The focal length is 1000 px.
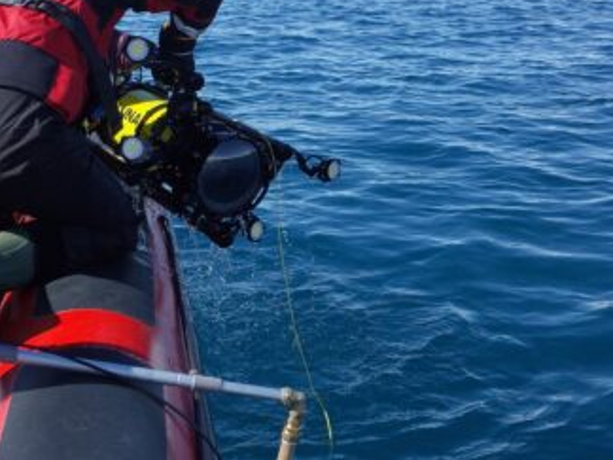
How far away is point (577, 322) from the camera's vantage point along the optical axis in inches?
217

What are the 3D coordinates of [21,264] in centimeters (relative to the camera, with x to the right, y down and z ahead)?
(-86, 10, 296)

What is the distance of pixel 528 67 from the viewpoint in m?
13.0

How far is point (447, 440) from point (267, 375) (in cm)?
87

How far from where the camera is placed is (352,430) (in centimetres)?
436

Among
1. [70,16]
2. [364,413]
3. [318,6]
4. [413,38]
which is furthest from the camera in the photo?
[318,6]

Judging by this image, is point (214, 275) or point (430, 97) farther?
point (430, 97)

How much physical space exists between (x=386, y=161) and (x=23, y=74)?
19.7ft

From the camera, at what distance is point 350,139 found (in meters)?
9.43

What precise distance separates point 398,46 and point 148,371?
12.8 meters

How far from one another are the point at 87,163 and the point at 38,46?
0.38m

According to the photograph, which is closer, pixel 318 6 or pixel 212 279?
pixel 212 279

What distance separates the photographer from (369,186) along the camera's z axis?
792cm

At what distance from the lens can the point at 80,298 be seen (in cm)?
288

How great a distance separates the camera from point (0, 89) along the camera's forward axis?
2839mm

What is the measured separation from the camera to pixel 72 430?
2.25 m

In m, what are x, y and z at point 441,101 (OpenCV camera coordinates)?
(1.46, -1.40, 11.00)

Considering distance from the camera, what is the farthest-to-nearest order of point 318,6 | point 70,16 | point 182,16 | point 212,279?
point 318,6
point 212,279
point 182,16
point 70,16

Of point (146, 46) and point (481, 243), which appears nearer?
point (146, 46)

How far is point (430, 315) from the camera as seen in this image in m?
5.50

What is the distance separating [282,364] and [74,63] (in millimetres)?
2244

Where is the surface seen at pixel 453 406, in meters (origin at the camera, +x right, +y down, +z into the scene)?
(0.65, 0.79, 4.60)

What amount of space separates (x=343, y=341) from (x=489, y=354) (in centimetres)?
73
